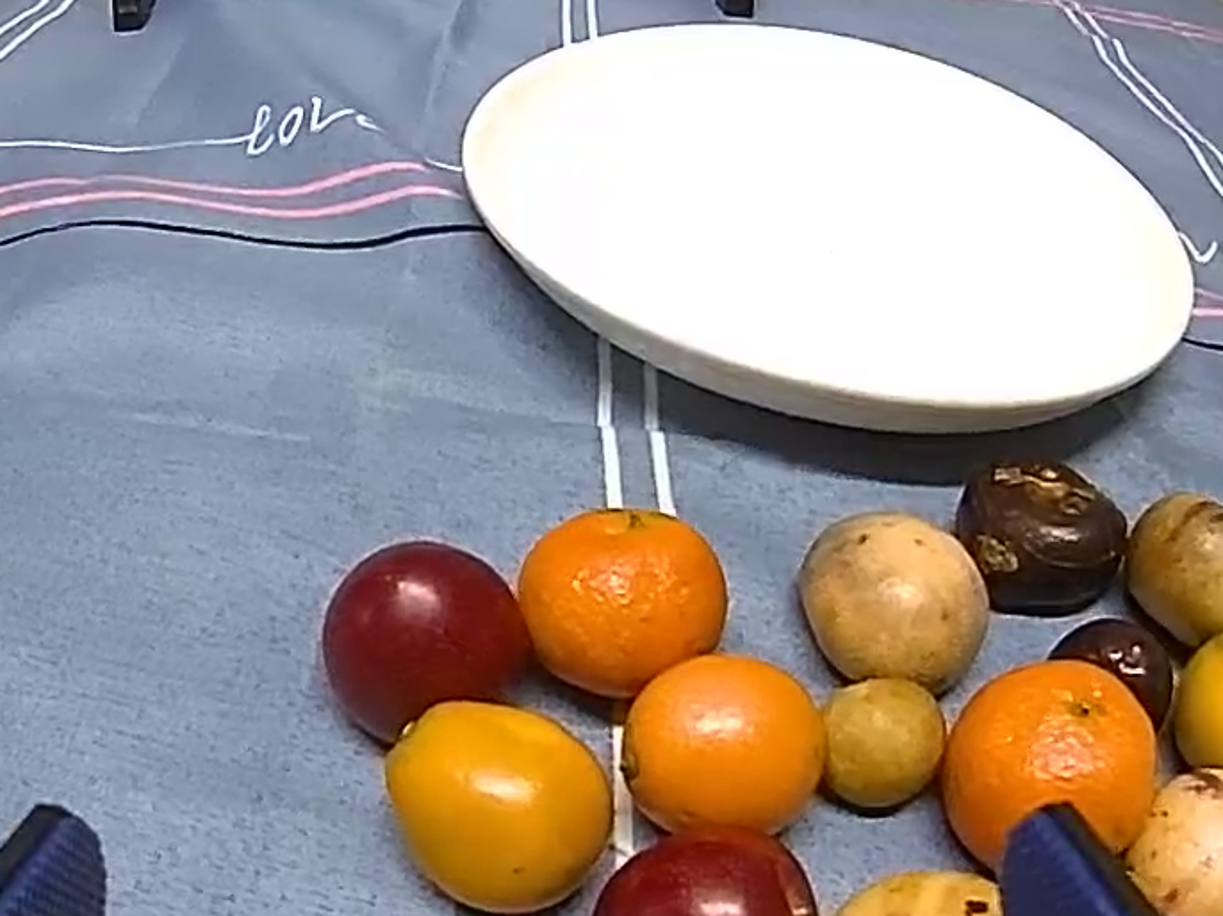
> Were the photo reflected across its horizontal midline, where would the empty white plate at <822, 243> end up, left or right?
Right
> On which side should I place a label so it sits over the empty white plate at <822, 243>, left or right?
Right
